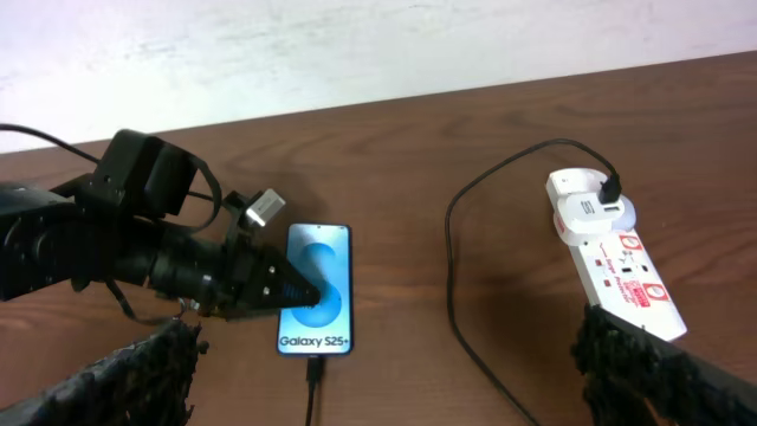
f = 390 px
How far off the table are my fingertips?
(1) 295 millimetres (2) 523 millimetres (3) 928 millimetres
(1) 295 millimetres

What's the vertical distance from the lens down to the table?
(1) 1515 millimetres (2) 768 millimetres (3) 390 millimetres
(3) 390 millimetres

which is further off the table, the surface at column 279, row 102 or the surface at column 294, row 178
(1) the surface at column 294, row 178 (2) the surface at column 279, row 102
(2) the surface at column 279, row 102

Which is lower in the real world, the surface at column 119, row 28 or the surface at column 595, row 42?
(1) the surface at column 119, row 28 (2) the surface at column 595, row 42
(2) the surface at column 595, row 42

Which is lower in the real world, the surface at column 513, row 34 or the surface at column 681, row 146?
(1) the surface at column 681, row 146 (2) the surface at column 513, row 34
(1) the surface at column 681, row 146

